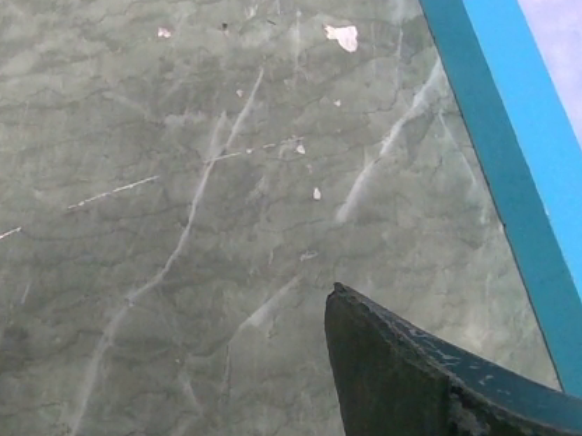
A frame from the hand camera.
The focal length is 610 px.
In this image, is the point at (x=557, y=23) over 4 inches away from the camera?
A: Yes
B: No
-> A
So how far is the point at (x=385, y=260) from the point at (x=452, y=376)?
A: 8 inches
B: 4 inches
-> B
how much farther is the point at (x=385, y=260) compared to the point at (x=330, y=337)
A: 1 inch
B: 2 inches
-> B
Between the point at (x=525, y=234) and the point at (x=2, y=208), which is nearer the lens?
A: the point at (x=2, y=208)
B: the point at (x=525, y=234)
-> A
